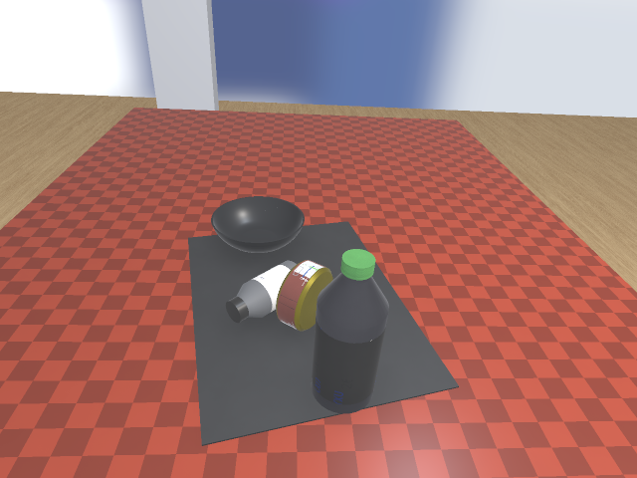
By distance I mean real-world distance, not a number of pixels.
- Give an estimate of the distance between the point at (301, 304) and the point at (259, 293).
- 6.5 cm
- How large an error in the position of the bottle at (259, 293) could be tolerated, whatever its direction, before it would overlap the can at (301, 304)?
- 0.5 cm
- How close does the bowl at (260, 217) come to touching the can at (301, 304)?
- 9.3 cm
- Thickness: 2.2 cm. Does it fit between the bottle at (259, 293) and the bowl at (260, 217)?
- yep
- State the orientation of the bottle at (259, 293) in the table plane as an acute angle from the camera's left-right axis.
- 47 deg
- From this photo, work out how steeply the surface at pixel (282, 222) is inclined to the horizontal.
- 42 deg
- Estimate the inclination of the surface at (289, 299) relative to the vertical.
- 28 deg
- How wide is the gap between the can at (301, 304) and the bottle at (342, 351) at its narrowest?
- 4.4 cm
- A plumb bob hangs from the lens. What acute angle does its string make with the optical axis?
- 57 deg
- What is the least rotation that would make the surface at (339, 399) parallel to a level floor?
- 90 deg
